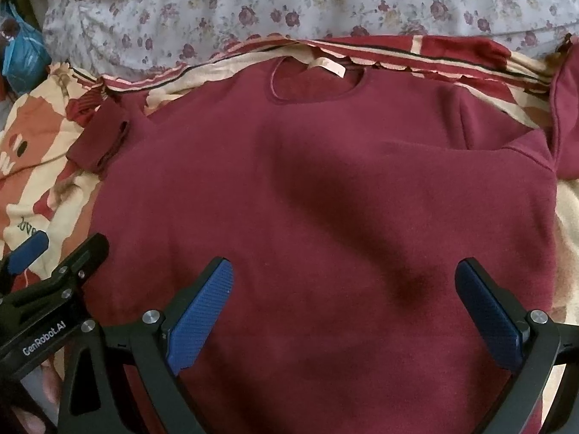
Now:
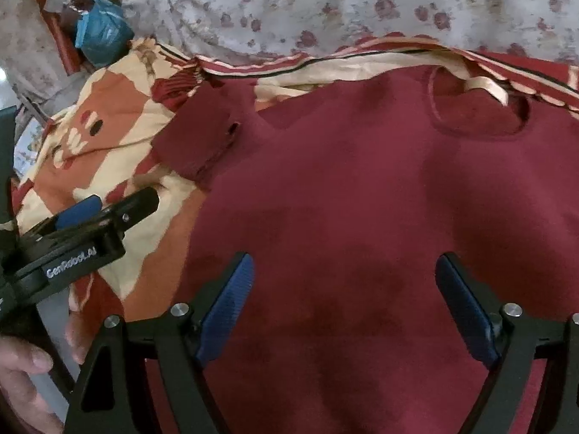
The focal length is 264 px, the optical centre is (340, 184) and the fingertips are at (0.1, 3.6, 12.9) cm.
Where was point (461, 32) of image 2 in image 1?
[310, 25]
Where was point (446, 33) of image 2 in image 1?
[296, 29]
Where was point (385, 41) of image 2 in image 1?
[247, 43]
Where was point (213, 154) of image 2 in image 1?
[110, 148]
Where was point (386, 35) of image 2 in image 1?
[247, 39]
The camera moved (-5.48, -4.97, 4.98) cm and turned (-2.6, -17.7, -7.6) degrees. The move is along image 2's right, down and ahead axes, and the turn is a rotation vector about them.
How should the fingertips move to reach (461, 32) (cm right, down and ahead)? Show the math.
Match in image 1: (310, 25)
Lens distortion: too large to triangulate
Depth ~ 23.3 cm
Right of the camera ~ 13.4 cm
Down from the camera ~ -16.8 cm
Offset = (right, down, depth) - fingertips = (13.4, -16.8, 23.3) - (0.1, 3.6, 12.9) = (13.3, -20.4, 10.4) cm
Between the fingers? no
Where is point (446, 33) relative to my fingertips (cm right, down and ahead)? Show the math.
Match in image 1: (296, 29)
Lens distortion: too large to triangulate
Depth ~ 24.0 cm
Right of the camera ~ 11.7 cm
Down from the camera ~ -16.7 cm
Offset = (right, down, depth) - fingertips = (11.7, -16.7, 24.0) - (0.1, 3.6, 12.9) = (11.6, -20.3, 11.1) cm
Between the fingers? no
